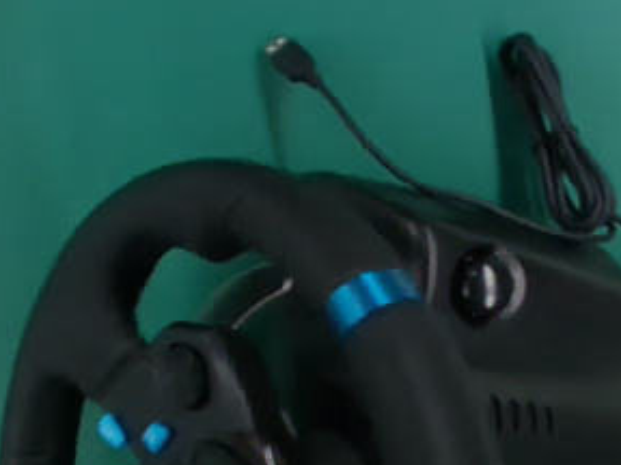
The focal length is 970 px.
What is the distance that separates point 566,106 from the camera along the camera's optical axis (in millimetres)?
463

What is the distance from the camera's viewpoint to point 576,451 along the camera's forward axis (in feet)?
1.28

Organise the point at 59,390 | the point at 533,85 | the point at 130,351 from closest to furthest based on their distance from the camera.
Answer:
1. the point at 130,351
2. the point at 59,390
3. the point at 533,85

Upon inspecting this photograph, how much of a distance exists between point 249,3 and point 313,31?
3.5 cm

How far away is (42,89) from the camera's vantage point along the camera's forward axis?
50.5 cm

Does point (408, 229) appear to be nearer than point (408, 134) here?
Yes

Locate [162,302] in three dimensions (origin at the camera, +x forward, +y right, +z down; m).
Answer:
(0.512, -0.077, 0.037)

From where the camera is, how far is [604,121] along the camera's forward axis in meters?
0.49

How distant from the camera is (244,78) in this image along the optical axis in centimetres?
49.7

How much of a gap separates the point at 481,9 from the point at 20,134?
243 millimetres

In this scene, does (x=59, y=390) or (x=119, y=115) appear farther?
(x=119, y=115)

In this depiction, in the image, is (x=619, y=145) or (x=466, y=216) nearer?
(x=466, y=216)

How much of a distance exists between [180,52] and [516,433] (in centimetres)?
25.6

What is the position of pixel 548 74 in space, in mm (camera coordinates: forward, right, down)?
(462, 114, -76)

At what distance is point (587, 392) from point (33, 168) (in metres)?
0.30

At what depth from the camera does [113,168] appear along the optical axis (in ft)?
1.67

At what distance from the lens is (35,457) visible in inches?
16.11

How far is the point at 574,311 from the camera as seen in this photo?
40.9cm

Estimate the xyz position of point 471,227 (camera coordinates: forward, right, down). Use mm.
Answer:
(394, 66, -2)

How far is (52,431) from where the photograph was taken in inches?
15.97

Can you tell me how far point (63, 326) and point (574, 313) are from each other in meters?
0.21

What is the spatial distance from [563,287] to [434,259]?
73mm

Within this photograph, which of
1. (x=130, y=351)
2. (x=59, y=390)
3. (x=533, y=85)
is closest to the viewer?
(x=130, y=351)
